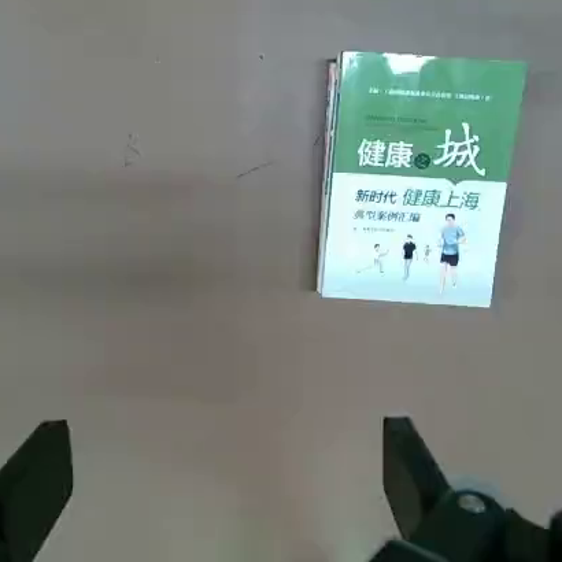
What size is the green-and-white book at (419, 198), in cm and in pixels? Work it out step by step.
Actual size ≈ 23.8 cm
Endpoints: (413, 302), (429, 57)
Apparent size = √((429 - 413)² + (302 - 57)²) = 246 px
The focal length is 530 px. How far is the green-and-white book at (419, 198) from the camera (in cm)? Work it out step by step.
Depth = focal length × actual size / apparent size = 530 × 23.8 / 246 = 51.3 cm
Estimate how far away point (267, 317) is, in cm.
58.5
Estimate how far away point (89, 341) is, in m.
0.589
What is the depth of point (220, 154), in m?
0.549
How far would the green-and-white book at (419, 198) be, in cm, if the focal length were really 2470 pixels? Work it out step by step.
Depth = focal length × actual size / apparent size = 2470 × 23.8 / 246 = 239.0 cm
